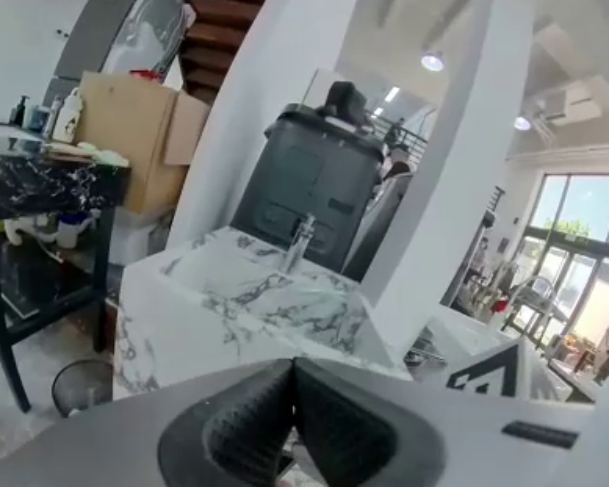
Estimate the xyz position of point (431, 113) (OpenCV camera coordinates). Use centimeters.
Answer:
(335.3, -341.0, 540.0)

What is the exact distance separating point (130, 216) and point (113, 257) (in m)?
0.259

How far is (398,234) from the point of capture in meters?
0.820

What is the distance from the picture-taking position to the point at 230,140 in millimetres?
949

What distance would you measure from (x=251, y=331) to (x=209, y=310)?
6.0 centimetres

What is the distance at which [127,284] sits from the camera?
10.78 inches

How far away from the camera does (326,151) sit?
951mm

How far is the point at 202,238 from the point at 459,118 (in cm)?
84.1

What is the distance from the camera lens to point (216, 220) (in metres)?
1.186

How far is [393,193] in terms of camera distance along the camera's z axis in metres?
1.297

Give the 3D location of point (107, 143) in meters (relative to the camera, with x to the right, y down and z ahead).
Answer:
(-0.721, -0.378, 0.670)

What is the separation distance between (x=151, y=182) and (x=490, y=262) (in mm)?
7310

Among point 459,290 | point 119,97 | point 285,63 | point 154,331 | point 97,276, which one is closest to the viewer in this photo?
point 154,331

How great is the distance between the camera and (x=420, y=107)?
5.281m

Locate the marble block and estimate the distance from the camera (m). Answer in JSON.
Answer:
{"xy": [249, 303], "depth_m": 0.636}

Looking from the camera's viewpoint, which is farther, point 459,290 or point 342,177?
point 459,290

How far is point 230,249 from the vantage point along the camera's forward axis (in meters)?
0.635

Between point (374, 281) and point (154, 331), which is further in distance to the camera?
point (374, 281)
